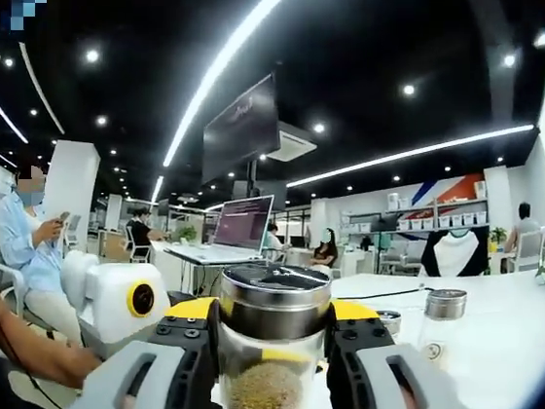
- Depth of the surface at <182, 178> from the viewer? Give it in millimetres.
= 5397
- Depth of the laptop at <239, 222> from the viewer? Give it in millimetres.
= 858
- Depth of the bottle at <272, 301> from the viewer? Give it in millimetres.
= 76
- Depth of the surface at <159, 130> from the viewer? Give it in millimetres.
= 3246
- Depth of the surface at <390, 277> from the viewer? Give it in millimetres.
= 917
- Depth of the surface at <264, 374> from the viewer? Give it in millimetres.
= 70
